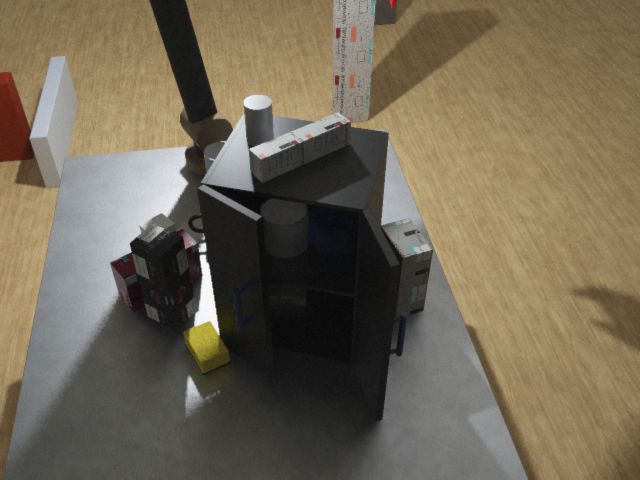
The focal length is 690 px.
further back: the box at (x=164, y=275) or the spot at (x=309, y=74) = spot at (x=309, y=74)
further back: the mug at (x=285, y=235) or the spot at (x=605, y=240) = spot at (x=605, y=240)
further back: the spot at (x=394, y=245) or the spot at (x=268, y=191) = spot at (x=394, y=245)
